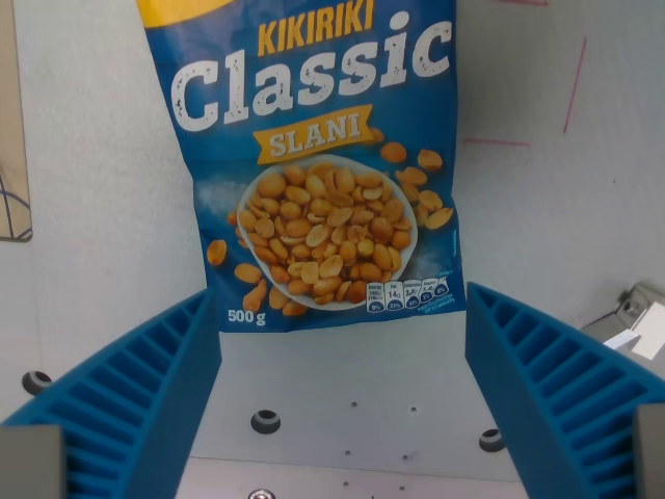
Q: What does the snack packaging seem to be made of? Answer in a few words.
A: Shiny flexible plastic film
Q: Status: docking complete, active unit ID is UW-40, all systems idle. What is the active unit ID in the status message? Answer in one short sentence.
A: The active unit ID is UW-40.
Q: At what distance from the camera does the point at 631,318 appear? Give it in m. No need to be exact.
A: about 0.35 m
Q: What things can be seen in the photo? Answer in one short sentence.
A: There is a blue and yellow bag of peanuts on a pale surface with holes and red lines, blue ribbed gripper fingers, part of a tan item at the left edge, and a metal and white item at the right edge.
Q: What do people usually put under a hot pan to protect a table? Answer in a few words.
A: A trivet or heat mat
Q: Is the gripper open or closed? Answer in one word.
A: Open
Q: Which of the point at 413,230 or the point at 34,345 is the shorter distance from the camera?
A: the point at 413,230
Q: What's the distance from my viewpoint to the white table seen at 95,208? Give it in m. No need to be exact.
A: about 0.33 m
